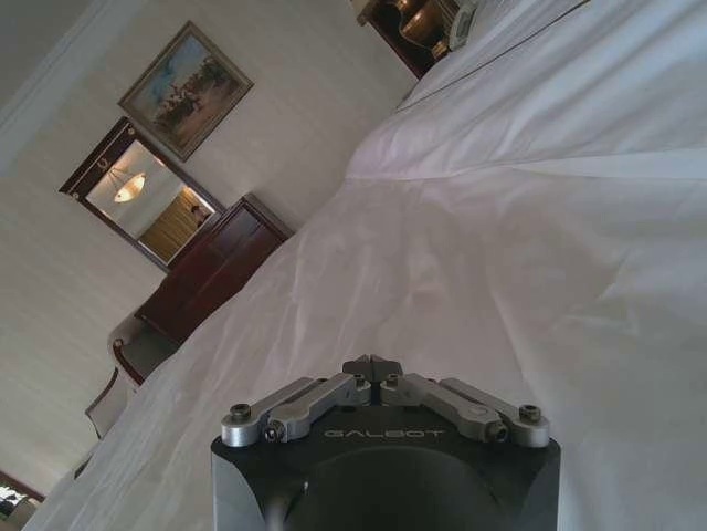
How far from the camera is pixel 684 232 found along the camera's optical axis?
9.12 inches

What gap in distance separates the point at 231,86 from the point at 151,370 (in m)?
2.139

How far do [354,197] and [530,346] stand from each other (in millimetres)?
888

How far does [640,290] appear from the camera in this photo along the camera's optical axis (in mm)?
231

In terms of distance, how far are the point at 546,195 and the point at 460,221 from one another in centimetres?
12.4

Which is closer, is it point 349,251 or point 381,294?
point 381,294

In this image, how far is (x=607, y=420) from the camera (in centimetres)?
19.4

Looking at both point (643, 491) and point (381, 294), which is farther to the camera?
point (381, 294)

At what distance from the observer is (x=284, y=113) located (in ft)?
10.882

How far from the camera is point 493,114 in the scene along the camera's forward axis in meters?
0.487

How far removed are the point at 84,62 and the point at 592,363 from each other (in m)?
3.804

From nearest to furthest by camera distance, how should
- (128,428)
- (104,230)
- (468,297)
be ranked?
(468,297) < (128,428) < (104,230)

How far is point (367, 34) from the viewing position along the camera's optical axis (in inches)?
128.13

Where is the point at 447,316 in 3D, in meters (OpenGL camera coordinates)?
(0.076, -0.038, -0.335)

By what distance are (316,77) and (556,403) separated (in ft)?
11.283

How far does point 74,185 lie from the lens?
3.186 metres

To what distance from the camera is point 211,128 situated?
327.0 centimetres

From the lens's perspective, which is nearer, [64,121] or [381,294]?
[381,294]

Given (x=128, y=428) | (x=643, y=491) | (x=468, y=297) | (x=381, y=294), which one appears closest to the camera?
(x=643, y=491)

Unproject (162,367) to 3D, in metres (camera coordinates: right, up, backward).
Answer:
(-0.654, -0.349, -1.513)

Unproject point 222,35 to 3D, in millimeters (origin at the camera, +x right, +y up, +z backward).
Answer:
(-925, 1697, -3139)

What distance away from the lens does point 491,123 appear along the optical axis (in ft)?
1.579

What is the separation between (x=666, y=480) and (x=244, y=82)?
11.526 ft
